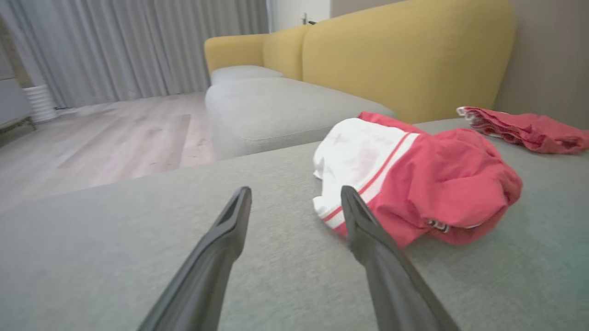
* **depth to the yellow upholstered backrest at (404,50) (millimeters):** 718
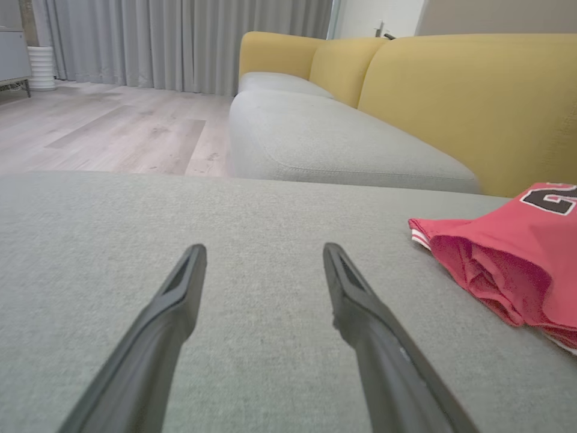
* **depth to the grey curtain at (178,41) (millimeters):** 3167
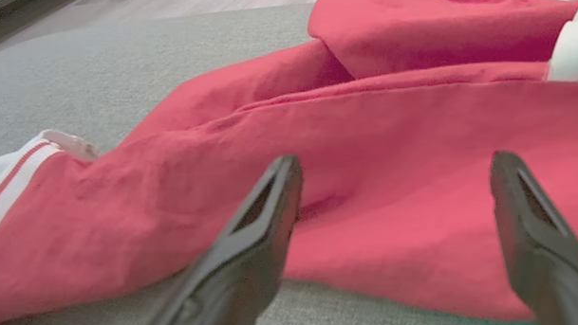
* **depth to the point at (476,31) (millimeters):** 170
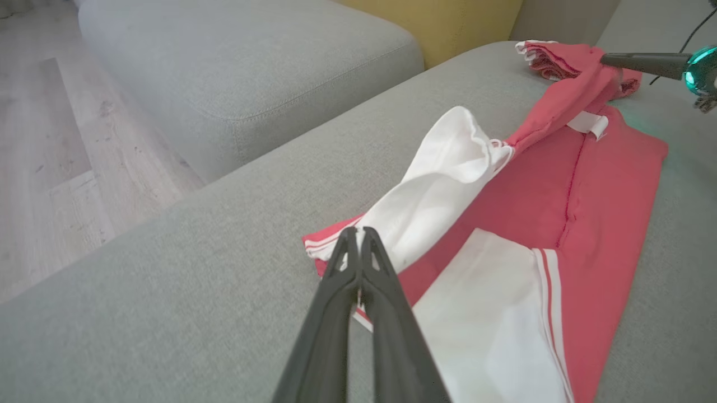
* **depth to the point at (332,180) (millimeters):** 288
